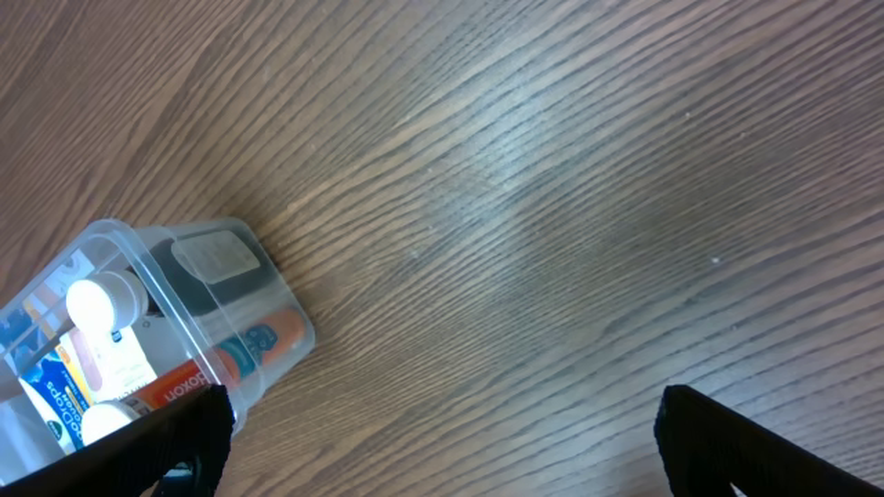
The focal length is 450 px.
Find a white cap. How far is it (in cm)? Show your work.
Position in the image: (108, 303)
Opposite edges: (98, 274), (116, 329)
Apparent span = √((116 − 98)² + (329 − 274)²) = 58 px
Physical span ≈ 2.8 cm
Depth = focal length × physical span / apparent span = 450 × 2.8 / 58 = 21.7 cm
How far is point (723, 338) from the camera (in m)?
0.24
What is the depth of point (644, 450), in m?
0.27
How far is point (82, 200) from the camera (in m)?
0.36
